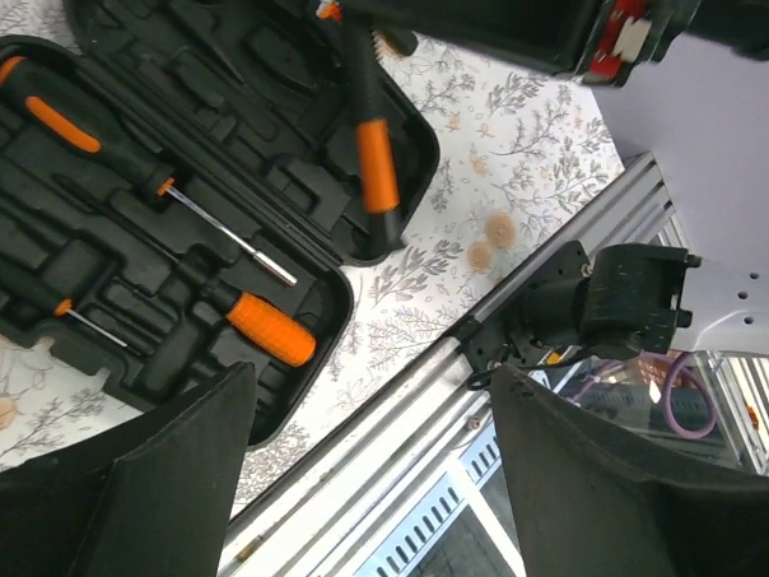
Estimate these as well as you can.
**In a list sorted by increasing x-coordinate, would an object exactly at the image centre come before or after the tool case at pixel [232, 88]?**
After.

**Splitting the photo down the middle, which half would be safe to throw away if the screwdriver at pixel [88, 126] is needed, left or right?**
Right.

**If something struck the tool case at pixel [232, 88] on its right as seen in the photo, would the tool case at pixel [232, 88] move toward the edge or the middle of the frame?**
The edge.

